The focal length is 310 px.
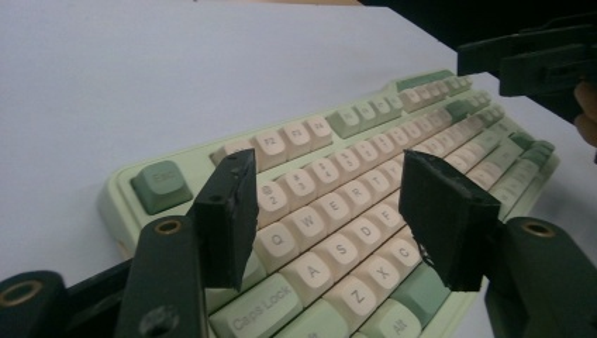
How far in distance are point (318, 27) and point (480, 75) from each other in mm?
270

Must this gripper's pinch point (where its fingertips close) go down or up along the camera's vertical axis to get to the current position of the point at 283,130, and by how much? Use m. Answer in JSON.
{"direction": "up", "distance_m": 0.024}

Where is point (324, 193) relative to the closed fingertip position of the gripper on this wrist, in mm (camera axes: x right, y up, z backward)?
(4, -11, -49)

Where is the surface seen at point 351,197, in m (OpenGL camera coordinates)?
(0.028, -0.015, -0.161)

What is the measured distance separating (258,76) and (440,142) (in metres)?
0.16

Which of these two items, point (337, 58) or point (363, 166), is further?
point (337, 58)

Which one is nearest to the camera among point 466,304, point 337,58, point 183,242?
point 183,242

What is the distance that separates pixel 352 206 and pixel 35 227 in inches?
5.76

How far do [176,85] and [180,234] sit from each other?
19.6cm

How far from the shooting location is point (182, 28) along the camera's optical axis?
291 mm

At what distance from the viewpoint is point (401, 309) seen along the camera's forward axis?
0.13 meters

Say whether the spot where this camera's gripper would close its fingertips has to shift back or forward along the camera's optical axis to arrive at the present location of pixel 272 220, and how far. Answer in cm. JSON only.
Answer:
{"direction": "forward", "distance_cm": 2.6}

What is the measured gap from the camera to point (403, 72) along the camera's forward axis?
38.6 centimetres

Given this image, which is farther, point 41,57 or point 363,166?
point 41,57

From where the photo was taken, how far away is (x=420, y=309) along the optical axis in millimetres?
132

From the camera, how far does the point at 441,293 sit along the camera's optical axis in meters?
0.14

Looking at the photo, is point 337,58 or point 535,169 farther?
point 337,58

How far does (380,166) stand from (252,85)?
0.14 metres

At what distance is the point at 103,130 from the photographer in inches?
7.11

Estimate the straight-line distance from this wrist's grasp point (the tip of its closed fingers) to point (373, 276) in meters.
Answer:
0.06

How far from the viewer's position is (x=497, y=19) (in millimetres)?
639

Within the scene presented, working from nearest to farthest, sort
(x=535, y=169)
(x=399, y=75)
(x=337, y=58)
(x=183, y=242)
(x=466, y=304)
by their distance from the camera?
1. (x=183, y=242)
2. (x=466, y=304)
3. (x=535, y=169)
4. (x=337, y=58)
5. (x=399, y=75)

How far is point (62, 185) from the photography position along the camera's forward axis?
15.1cm

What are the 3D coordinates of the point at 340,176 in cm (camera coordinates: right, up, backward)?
(2.3, -0.4, -16.9)

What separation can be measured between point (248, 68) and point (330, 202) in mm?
177

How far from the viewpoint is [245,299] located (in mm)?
111

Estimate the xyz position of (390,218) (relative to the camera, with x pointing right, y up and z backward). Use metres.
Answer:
(0.048, -0.026, -0.160)
